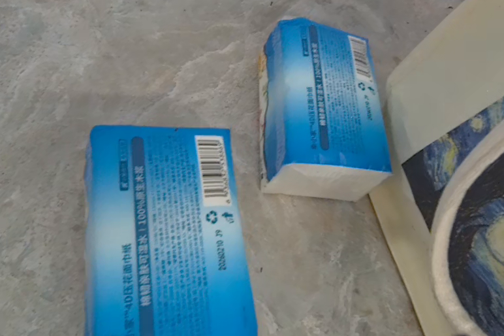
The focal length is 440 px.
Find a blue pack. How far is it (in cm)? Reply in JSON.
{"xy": [170, 297], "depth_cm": 23.7}
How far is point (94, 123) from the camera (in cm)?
33.8
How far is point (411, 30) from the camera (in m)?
0.548
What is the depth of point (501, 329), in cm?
28.3
